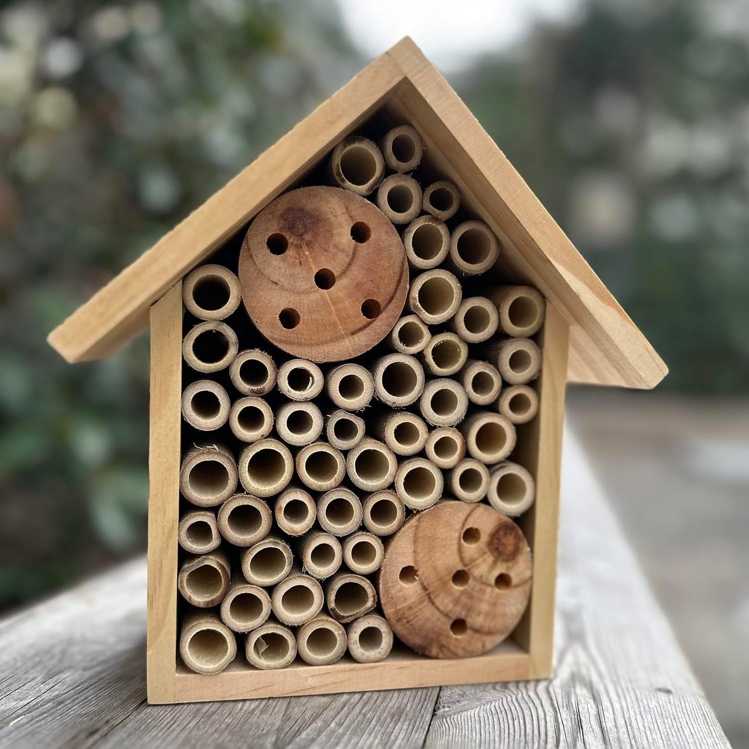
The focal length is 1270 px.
**Question:** Please work out how wide the large wooden disc with holes at (x=323, y=274) is. Tell me briefly.
**Answer:** 5.0 centimeters or so.

**Question:** Could you tell me the width of the bamboo tube at (x=206, y=642)? Tell me briefly.
**Answer:** Probably around 1.6 centimeters.

**Question:** How far is the bamboo tube at (x=206, y=642) away from the large wooden disc with holes at (x=323, y=274)? Tell me briefly.
**Answer:** Roughly 11.3 centimeters.

**Question:** How far does the camera sit from the bamboo tube at (x=206, y=642)? Tell me briefly.
**Answer:** 37.1 centimeters.

**Question:** Distance of the large wooden disc with holes at (x=323, y=274) from the lens? Tell me briefly.
**Answer:** It's roughly 36.7 centimeters from the lens.

**Question:** Camera distance of the peaked wooden roof at (x=448, y=154)? Tell me briefly.
**Answer:** It's 37.1 centimeters away.

